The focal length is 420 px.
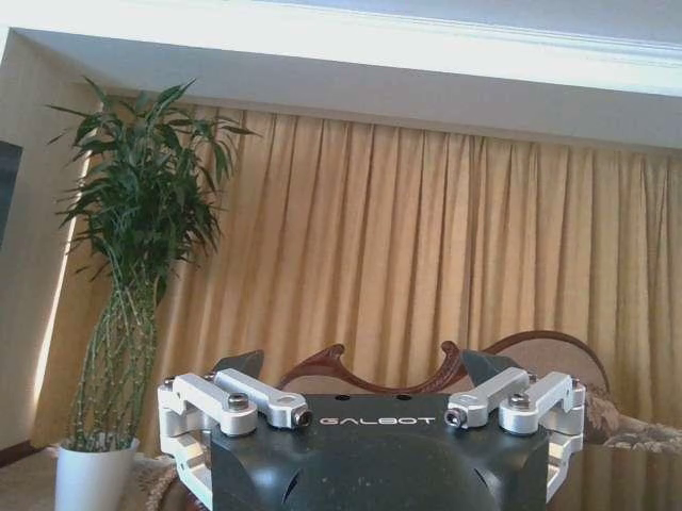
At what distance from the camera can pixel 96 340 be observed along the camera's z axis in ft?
6.07

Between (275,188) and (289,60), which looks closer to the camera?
(289,60)

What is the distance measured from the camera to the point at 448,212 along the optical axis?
2671 millimetres

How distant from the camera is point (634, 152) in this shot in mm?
2768

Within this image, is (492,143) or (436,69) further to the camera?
(492,143)

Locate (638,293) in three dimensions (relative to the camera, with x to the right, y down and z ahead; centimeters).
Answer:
(185.5, 20.6, 259.8)

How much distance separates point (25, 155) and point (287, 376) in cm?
179.3

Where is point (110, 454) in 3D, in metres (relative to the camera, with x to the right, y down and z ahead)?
(-1.002, 0.840, 1.801)

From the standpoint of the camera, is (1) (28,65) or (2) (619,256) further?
(2) (619,256)

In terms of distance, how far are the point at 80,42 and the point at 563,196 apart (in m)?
2.92

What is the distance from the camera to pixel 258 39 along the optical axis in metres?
2.02

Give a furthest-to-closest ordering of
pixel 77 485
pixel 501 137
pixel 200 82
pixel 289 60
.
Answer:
pixel 501 137
pixel 200 82
pixel 289 60
pixel 77 485

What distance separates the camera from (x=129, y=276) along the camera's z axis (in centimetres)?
193.2

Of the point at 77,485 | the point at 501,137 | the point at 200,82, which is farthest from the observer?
the point at 501,137

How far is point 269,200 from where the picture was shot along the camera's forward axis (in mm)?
2706

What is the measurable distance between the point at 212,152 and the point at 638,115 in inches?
97.26

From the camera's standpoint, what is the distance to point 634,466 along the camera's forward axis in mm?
799

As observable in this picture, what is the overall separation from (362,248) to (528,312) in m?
1.11

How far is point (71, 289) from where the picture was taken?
2.58 metres

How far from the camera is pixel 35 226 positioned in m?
2.31

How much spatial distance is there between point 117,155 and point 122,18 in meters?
0.70

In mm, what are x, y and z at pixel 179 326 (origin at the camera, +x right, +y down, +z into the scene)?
(-996, 405, 2569)

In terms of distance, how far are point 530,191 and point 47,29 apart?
283.7 cm
